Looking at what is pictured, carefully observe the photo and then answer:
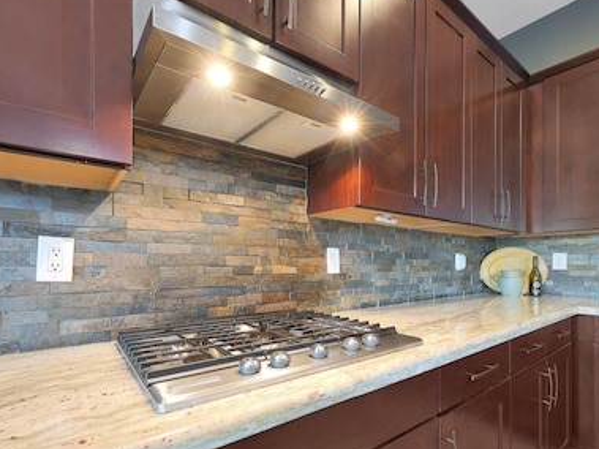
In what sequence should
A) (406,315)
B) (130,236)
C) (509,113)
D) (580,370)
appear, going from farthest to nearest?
(509,113)
(580,370)
(406,315)
(130,236)

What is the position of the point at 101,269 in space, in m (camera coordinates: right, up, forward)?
(-0.57, -0.14, 0.97)

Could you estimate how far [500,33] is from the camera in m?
2.87

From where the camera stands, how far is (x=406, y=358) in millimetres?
807

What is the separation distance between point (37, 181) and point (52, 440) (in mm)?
698

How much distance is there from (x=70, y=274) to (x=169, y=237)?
0.97 ft

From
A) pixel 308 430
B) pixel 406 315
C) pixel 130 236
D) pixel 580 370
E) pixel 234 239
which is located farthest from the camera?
pixel 580 370

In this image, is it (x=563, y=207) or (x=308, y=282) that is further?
(x=563, y=207)

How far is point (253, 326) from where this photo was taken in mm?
1042

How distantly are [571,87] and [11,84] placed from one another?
8.85 ft

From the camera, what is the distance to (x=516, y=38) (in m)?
2.85

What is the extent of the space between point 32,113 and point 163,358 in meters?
0.53

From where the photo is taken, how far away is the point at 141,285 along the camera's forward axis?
3.38 ft

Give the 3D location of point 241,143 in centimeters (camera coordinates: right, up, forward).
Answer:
(-21, 28, 127)

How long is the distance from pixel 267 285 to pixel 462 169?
111 cm

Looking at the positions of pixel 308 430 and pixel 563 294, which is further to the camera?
pixel 563 294

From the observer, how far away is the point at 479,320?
4.53 feet

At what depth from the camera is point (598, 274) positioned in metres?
2.22

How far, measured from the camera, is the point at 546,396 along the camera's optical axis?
1.52 meters

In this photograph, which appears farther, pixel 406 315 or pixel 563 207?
pixel 563 207

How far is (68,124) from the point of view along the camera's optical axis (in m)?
0.69

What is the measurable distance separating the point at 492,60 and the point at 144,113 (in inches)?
72.8

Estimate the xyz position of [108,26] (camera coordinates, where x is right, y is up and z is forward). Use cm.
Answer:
(-40, 40, 76)
